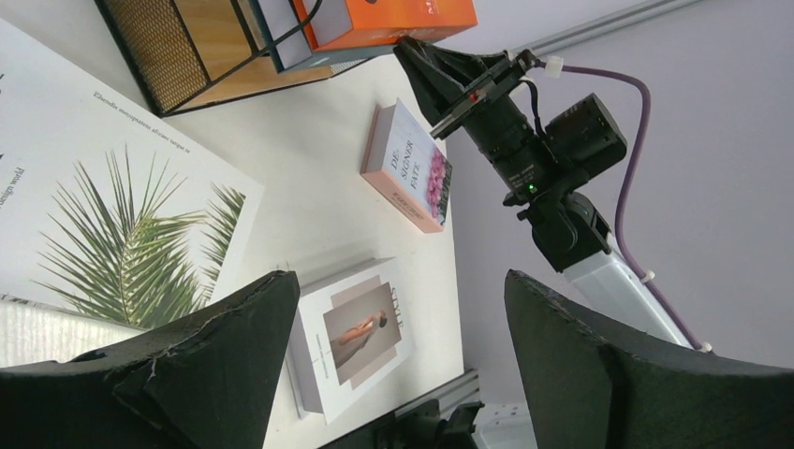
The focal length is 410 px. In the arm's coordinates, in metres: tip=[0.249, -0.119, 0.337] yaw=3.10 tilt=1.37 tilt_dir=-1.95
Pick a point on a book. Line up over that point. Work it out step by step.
Book: pixel (127, 208)
Spot straight below the gripper: (75, 315)
Gap right in the image ≈ 0.014 m
Gap up in the image ≈ 0.087 m
Image right, in the arm's axes = (cos(yaw), sin(yaw)) = (cos(3.10), sin(3.10)) = (-0.999, 0.042)
Image up, in the arm's axes = (-sin(yaw), cos(yaw)) = (-0.042, -0.999)
Move = gap right × image right + gap up × image up = 0.014 × (-0.999, 0.042) + 0.087 × (-0.042, -0.999) = (-0.018, -0.086) m
Target = tip + move = (0.249, -0.119) + (-0.018, -0.086) = (0.231, -0.205) m
Distance to move = √((-0.018)² + (-0.086)²) = 0.088 m
Lined up already (within 0.02 m)? 0.088 ≥ 0.02, so no
